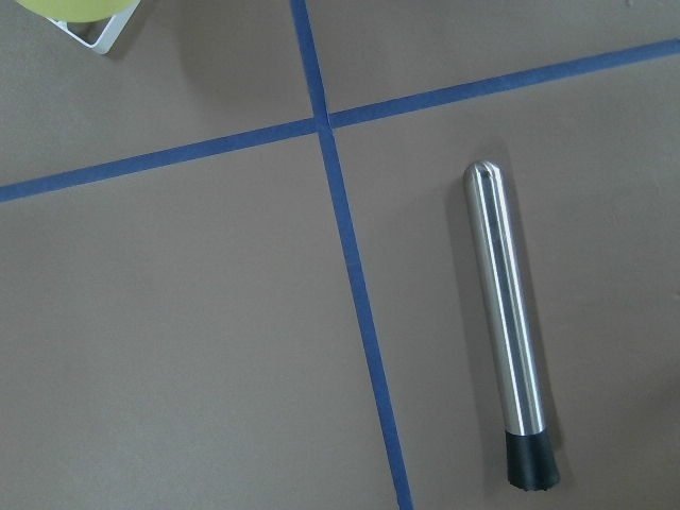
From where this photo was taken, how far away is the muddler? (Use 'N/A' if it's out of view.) approx. 12.3 inches
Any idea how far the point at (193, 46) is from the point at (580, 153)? approx. 10.1 inches
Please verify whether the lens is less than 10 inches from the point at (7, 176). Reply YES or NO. NO
